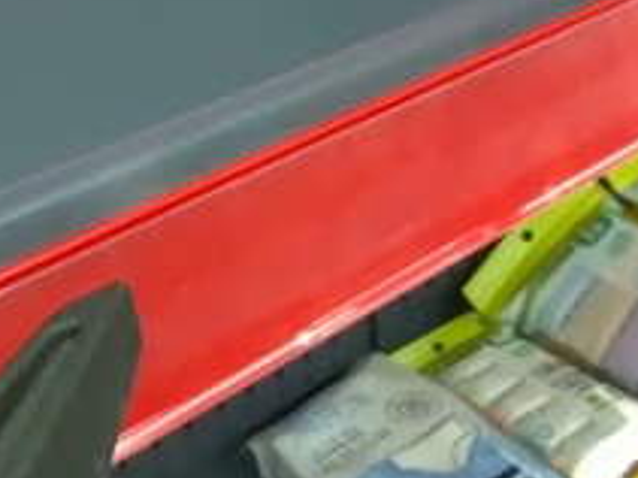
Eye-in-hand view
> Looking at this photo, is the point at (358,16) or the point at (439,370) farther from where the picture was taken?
the point at (439,370)
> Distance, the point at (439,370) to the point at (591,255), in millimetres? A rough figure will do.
roughly 148 mm
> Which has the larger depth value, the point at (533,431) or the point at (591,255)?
the point at (591,255)
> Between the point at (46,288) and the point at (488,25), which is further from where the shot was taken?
the point at (488,25)
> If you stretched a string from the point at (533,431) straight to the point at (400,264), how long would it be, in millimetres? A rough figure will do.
roughly 437 mm
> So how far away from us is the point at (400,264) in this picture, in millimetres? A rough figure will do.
roughly 226 mm
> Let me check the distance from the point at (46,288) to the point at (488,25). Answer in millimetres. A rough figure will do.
roughly 116 mm
